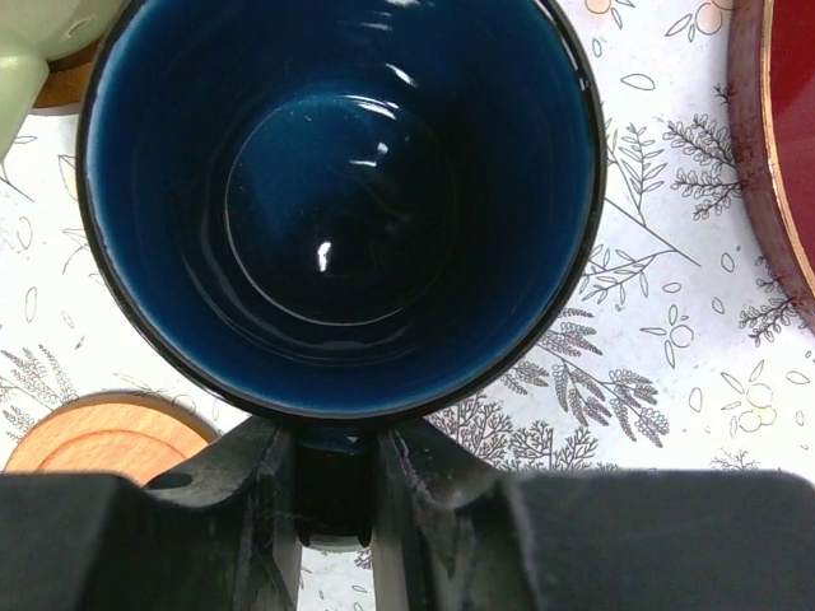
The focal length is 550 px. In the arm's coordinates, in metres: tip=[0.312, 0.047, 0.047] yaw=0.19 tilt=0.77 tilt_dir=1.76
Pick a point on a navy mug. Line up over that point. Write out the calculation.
Navy mug: pixel (343, 159)
Spot straight below the gripper: (335, 379)
Gap right in the image ≈ 0.003 m
Gap up in the image ≈ 0.057 m
Image right, in the arm's axes = (cos(yaw), sin(yaw)) = (cos(0.19), sin(0.19)) = (0.982, 0.189)
Image up, in the arm's axes = (-sin(yaw), cos(yaw)) = (-0.189, 0.982)
Move = gap right × image right + gap up × image up = 0.003 × (0.982, 0.189) + 0.057 × (-0.189, 0.982) = (-0.008, 0.057) m
New position = tip + move = (0.312, 0.047) + (-0.008, 0.057) = (0.304, 0.104) m
Length of the move = √((-0.008)² + 0.057²) = 0.058 m
Lined up before moving (within 0.02 m)? 0.058 ≥ 0.02, so no
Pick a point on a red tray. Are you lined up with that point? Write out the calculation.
Red tray: pixel (800, 57)
Spot straight below the gripper: (335, 379)
Gap right in the image ≈ 0.151 m
Gap up in the image ≈ 0.096 m
Image right, in the arm's axes = (cos(yaw), sin(yaw)) = (cos(0.19), sin(0.19)) = (0.982, 0.189)
Image up, in the arm's axes = (-sin(yaw), cos(yaw)) = (-0.189, 0.982)
Move = gap right × image right + gap up × image up = 0.151 × (0.982, 0.189) + 0.096 × (-0.189, 0.982) = (0.130, 0.123) m
New position = tip + move = (0.312, 0.047) + (0.130, 0.123) = (0.442, 0.170) m
Length of the move = √(0.130² + 0.123²) = 0.179 m
Lined up (within 0.02 m)? 0.179 ≥ 0.02, so no
